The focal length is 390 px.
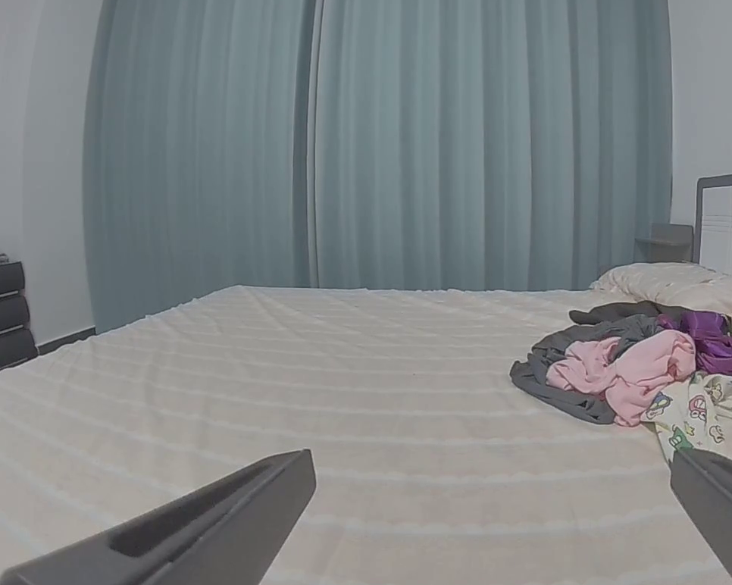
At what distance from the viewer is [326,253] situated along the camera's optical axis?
192.1 cm

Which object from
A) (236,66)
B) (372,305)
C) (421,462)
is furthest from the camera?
(236,66)

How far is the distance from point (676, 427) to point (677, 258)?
53.29 inches

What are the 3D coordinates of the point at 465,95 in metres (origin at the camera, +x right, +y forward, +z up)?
(0.413, 1.612, 0.893)

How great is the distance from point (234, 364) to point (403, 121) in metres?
1.341

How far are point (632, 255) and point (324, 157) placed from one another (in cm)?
157.9

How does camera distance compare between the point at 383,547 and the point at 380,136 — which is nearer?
the point at 383,547

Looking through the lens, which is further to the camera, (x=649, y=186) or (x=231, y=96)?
(x=231, y=96)

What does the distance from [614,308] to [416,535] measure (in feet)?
2.051

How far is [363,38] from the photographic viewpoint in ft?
5.537

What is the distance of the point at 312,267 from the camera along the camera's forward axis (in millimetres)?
1944

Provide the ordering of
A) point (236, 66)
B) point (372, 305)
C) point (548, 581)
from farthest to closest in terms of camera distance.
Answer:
1. point (236, 66)
2. point (372, 305)
3. point (548, 581)

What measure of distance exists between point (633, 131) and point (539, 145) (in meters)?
0.486

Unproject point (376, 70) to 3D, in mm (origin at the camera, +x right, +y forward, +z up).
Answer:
(1, 1700, 1030)

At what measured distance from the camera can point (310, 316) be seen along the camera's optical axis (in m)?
1.193

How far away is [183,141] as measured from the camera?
6.653 ft

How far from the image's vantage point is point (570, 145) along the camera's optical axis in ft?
5.003

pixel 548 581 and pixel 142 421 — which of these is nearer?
pixel 548 581

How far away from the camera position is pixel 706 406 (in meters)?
0.402

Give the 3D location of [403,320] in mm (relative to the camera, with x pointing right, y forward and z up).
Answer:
(102, 1107, -80)

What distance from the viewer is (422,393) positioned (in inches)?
25.61

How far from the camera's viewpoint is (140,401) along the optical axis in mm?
674

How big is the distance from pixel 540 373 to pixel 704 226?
1188 millimetres
